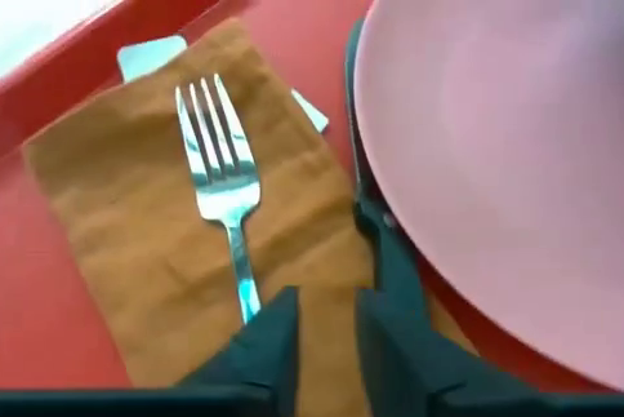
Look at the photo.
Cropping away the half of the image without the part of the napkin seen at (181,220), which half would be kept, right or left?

left

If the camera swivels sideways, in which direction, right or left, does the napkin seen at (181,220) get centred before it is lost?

left

